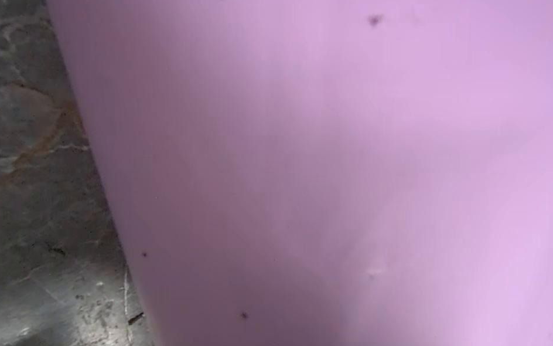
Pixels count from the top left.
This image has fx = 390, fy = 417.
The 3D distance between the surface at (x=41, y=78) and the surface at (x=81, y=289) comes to 5.2 cm.
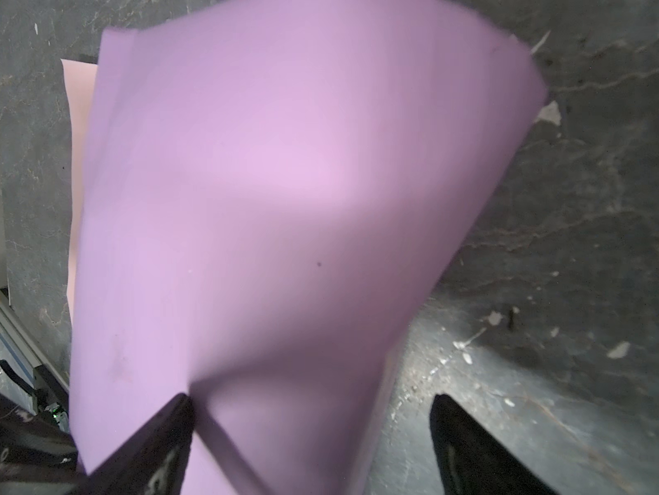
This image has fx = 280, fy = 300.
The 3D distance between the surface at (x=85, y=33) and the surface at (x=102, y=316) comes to 26.4 cm.
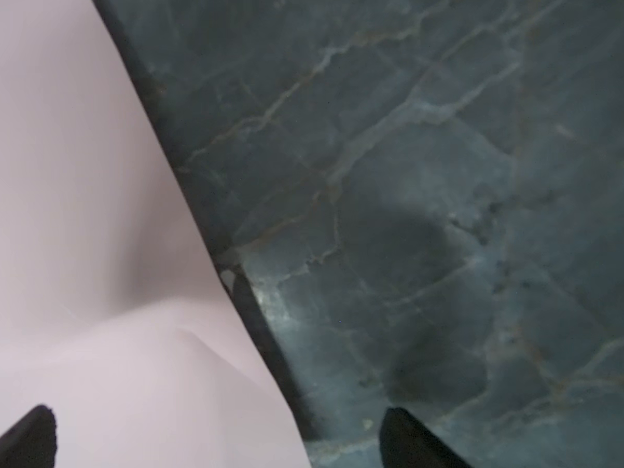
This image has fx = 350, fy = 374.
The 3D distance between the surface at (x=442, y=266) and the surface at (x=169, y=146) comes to 7.6 cm.
